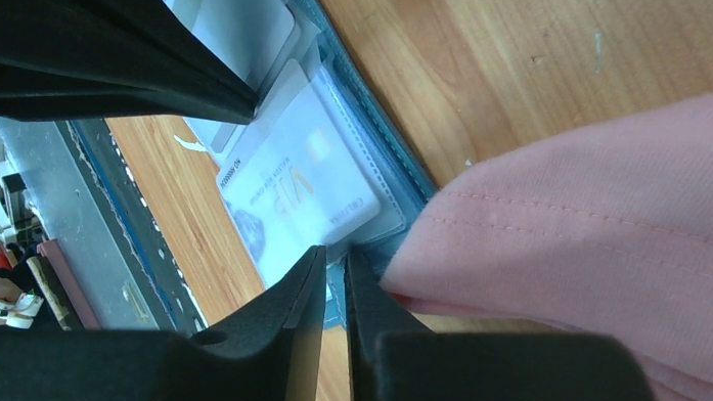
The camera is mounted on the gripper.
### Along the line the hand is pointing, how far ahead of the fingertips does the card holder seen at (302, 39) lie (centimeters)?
3.9cm

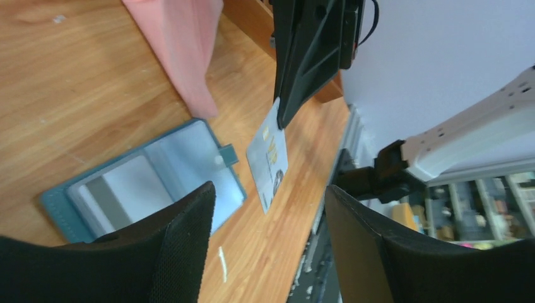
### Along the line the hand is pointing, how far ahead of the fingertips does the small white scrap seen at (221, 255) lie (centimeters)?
1.2cm

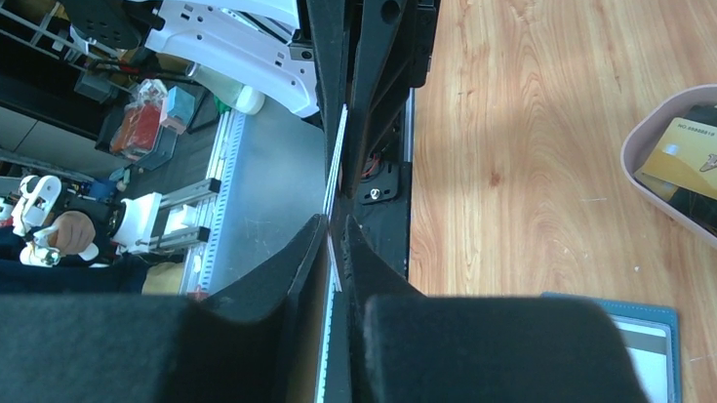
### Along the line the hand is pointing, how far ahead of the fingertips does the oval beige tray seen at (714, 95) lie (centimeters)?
17.9cm

